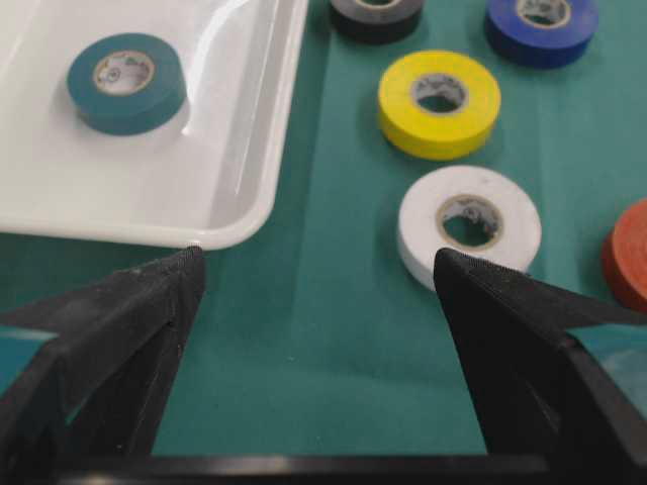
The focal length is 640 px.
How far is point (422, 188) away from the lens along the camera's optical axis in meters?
0.364

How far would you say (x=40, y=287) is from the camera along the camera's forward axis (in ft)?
1.163

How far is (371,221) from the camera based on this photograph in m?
0.376

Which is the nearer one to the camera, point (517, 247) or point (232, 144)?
point (517, 247)

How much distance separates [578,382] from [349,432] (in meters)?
0.238

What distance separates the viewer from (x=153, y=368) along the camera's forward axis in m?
0.137

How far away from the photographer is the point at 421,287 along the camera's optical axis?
1.161 feet

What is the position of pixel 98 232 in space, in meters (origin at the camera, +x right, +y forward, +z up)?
(-0.109, 0.323, 0.002)

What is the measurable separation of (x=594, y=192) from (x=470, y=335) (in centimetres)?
28.3

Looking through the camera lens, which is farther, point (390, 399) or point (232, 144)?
point (232, 144)

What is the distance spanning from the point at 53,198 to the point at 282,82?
0.153 metres

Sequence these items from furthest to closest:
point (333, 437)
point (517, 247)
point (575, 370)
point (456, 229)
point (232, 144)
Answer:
point (232, 144) → point (456, 229) → point (517, 247) → point (333, 437) → point (575, 370)

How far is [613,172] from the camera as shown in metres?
0.392

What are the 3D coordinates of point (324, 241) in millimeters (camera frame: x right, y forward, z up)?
(5, 369, -3)

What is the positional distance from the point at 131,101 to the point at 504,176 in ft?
0.763

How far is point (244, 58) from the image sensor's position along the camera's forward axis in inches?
17.46

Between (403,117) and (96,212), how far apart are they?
0.192 metres

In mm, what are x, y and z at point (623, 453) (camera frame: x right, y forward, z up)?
(41, 85, -29)

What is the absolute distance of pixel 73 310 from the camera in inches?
4.45

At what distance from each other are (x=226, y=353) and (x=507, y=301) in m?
0.238

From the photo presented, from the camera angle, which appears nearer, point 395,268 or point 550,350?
point 550,350

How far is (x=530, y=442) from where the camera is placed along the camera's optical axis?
0.402 ft

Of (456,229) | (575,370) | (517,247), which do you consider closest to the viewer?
(575,370)
